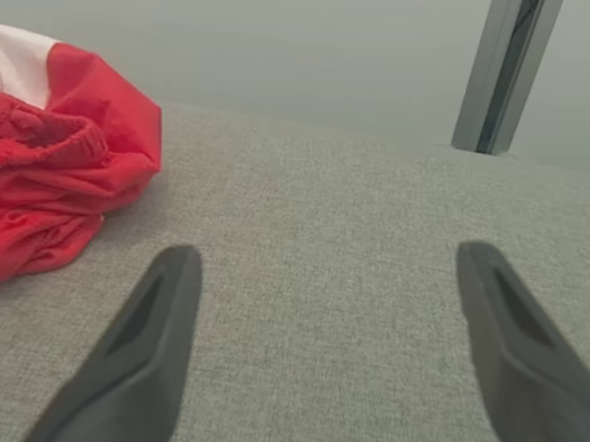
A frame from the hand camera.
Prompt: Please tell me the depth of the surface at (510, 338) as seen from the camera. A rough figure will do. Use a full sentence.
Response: The surface at (510, 338) sits 8 cm from the camera.

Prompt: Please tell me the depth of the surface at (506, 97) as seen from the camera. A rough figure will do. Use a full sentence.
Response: The surface at (506, 97) sits 70 cm from the camera.

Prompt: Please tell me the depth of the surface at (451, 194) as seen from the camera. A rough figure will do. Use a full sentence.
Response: The surface at (451, 194) sits 37 cm from the camera.

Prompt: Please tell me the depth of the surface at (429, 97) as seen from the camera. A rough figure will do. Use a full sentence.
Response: The surface at (429, 97) sits 69 cm from the camera.

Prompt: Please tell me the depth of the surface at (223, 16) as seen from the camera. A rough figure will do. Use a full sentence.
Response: The surface at (223, 16) sits 68 cm from the camera.

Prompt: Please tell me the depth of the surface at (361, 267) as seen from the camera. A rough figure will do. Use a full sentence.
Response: The surface at (361, 267) sits 29 cm from the camera.

